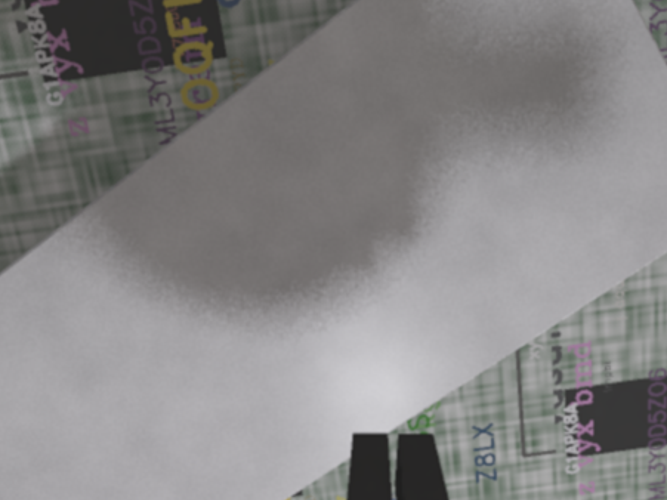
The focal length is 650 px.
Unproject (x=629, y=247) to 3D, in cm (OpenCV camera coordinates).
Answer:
(8.7, -0.1, 19.0)

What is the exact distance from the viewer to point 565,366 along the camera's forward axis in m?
0.25

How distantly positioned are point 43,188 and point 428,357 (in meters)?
0.14

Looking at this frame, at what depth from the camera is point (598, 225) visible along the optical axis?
188mm

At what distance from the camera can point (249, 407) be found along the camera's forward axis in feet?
0.65

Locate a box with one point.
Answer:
(320, 258)

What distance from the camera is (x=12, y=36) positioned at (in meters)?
0.22

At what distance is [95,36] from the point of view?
0.22 meters

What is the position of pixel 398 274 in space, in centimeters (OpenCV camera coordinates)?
(1.9, 0.7, 18.9)

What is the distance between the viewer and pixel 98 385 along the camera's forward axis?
193mm

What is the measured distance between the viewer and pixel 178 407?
0.20 metres

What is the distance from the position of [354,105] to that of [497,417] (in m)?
0.14

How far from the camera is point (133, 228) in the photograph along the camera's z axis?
0.601 feet
